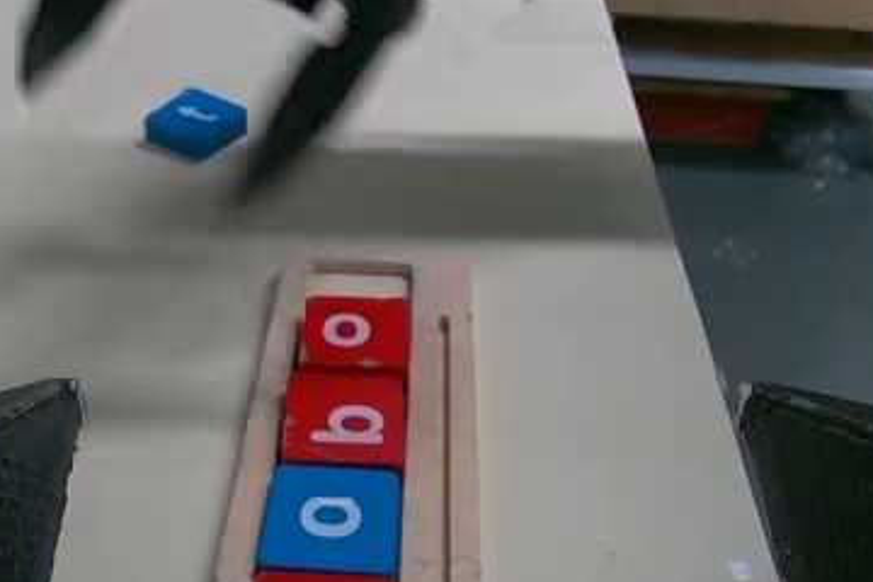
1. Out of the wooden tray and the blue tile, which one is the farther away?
blue tile
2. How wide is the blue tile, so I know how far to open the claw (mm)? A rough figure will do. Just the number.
40
